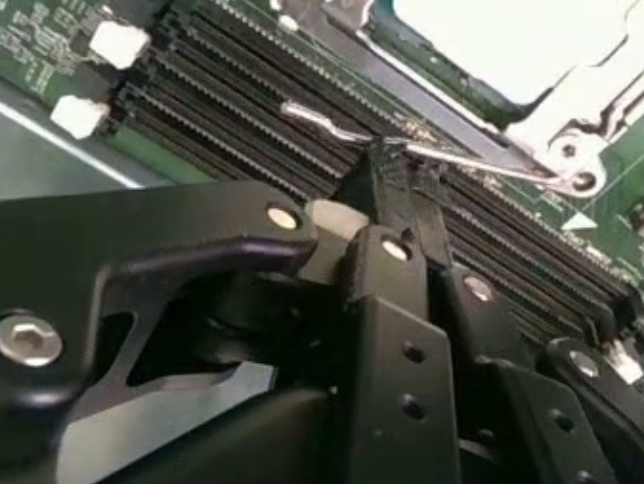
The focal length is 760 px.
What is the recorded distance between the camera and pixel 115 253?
3.42 inches

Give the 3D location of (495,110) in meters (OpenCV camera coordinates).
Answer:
(0.039, -0.029, 0.168)

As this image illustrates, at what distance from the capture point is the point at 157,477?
0.068 m

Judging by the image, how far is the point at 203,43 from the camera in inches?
6.59

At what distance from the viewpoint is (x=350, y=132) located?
17.7cm

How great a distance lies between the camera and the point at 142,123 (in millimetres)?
178

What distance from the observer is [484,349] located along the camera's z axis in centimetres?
10.8

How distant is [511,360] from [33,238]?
0.217 feet

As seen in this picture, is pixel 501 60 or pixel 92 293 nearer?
pixel 92 293

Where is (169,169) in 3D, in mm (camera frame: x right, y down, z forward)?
(-38, -18, 188)

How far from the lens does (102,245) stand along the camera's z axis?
8.7cm

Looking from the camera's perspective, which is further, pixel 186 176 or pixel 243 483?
pixel 186 176

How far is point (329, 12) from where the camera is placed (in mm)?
156

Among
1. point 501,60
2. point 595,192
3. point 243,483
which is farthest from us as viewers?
point 595,192

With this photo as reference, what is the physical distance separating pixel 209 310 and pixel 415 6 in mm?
80

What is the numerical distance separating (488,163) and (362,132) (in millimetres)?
30

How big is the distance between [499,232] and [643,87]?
0.163 ft

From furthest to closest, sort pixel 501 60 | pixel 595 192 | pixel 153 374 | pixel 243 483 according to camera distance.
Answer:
pixel 595 192 > pixel 501 60 > pixel 153 374 > pixel 243 483

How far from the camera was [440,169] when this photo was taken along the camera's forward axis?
179 mm

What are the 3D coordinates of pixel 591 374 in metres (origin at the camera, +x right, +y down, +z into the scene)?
(0.042, 0.020, 0.116)

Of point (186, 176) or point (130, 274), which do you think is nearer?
point (130, 274)

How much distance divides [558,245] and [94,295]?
13.9 centimetres
